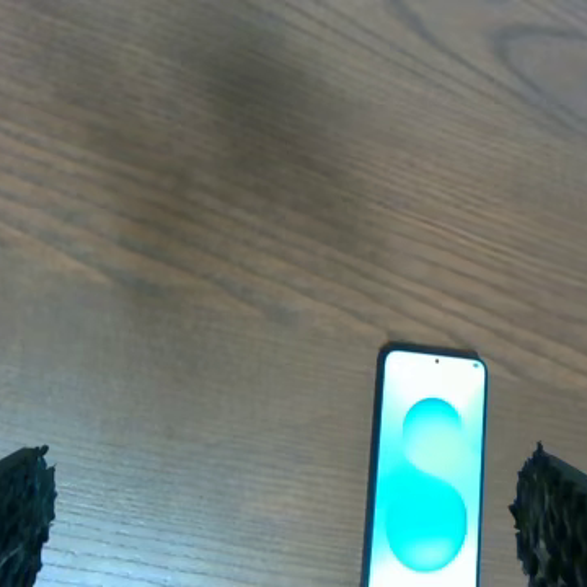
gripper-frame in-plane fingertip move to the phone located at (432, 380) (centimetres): right by 9.0, down by 12.2
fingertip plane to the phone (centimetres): 20.2
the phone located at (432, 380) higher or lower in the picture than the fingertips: higher
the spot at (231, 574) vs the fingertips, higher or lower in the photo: lower
